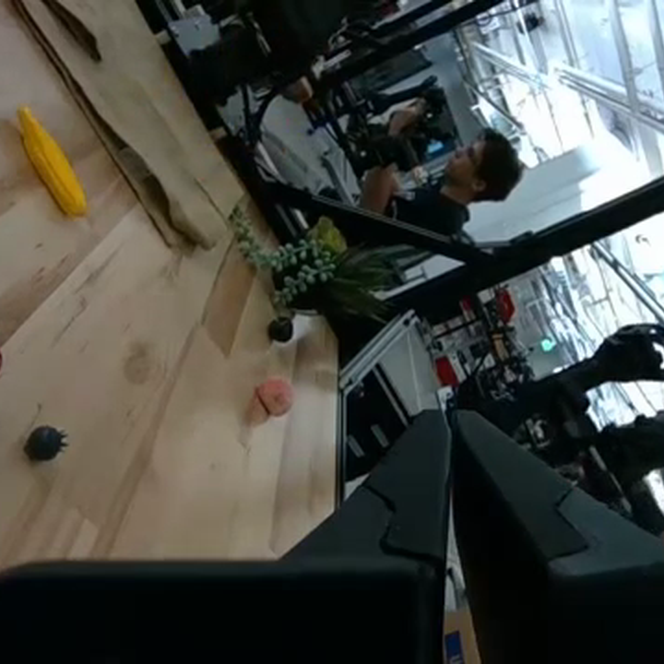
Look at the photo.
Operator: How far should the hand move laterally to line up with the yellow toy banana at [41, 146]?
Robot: 221 mm left
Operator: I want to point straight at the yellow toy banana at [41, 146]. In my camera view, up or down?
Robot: Up
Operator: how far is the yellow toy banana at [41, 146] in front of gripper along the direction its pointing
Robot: 263 mm
